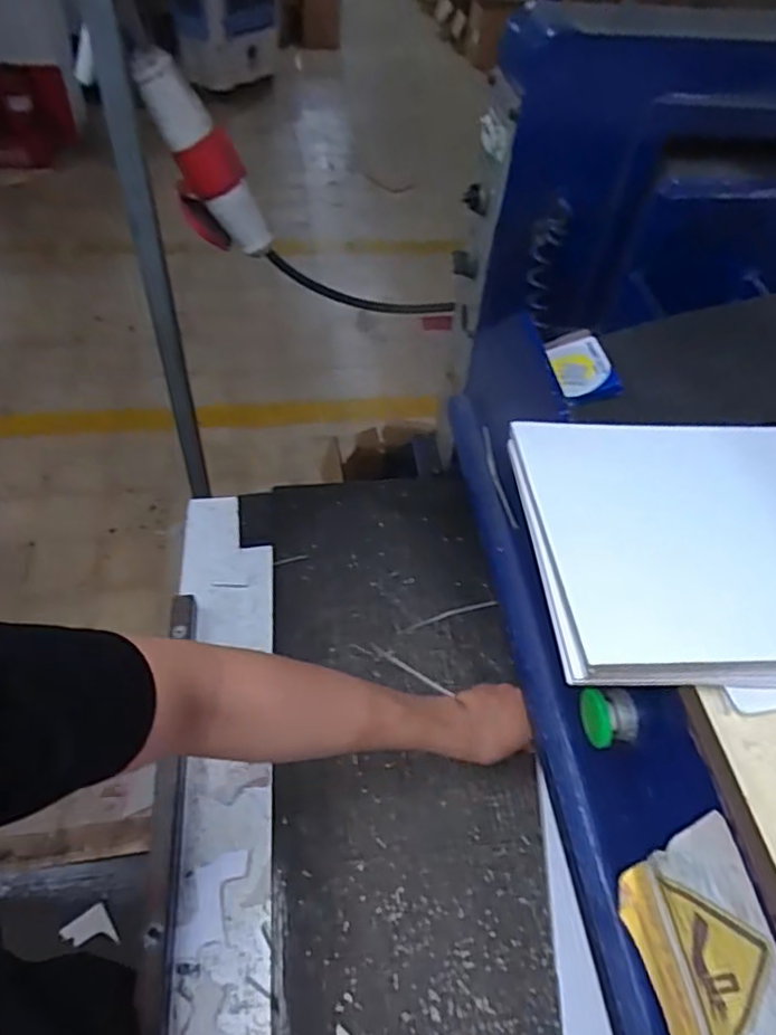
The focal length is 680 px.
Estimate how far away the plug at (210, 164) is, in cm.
75.5
